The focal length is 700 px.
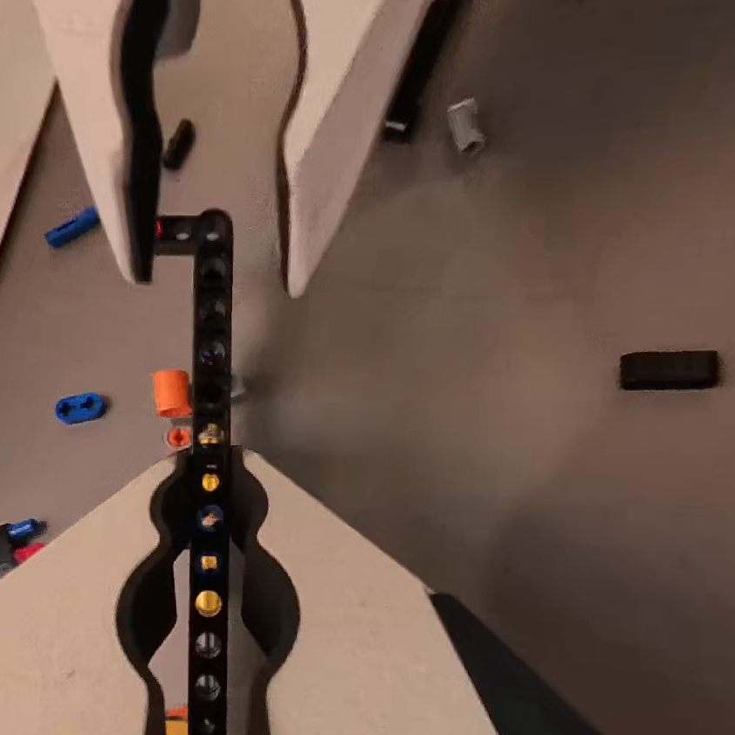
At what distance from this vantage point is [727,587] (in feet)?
0.641

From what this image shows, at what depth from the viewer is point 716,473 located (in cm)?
20.7

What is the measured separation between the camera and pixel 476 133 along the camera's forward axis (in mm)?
239

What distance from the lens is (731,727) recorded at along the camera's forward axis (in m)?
0.182

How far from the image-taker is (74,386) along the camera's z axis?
0.709 feet

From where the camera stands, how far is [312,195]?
136mm
